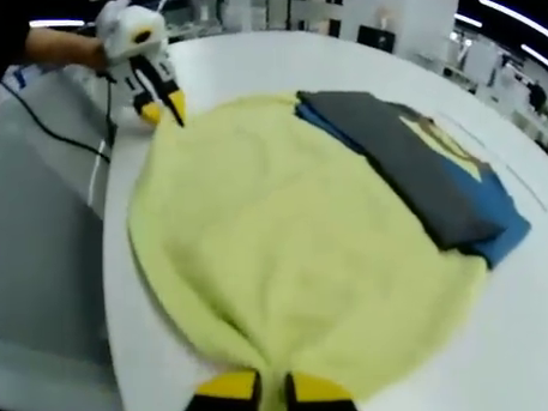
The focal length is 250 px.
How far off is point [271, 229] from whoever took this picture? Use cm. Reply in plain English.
Around 17.1 cm.

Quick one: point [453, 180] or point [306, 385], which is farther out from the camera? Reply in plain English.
Point [453, 180] sits farther back.

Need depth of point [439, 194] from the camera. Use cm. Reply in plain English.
Depth: 20.2 cm.

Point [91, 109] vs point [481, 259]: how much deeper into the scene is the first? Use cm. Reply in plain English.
Approximately 17.3 cm.

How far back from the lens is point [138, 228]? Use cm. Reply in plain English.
Roughly 17.4 cm from the viewpoint.

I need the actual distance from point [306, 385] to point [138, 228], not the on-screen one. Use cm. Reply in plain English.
Estimated: 16.0 cm.

